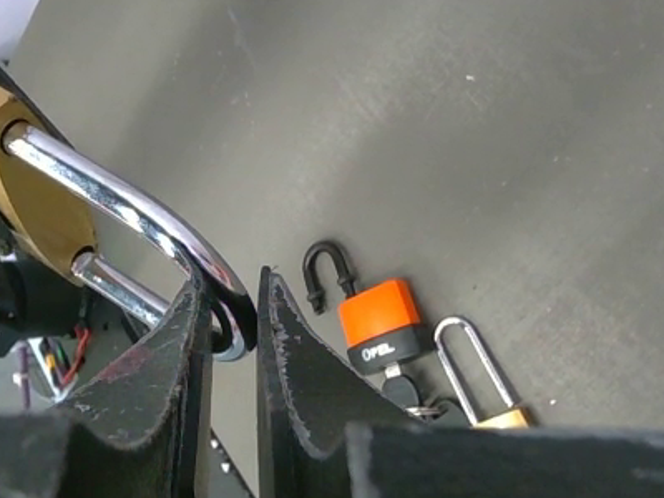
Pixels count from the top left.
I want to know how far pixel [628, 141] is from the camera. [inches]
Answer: 12.4 inches
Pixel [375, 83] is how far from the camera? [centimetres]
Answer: 38.5 centimetres
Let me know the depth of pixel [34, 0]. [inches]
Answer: 24.7 inches
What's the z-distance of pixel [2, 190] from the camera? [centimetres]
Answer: 13.5 centimetres
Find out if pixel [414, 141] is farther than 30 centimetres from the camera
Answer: Yes
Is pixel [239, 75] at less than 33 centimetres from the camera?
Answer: No
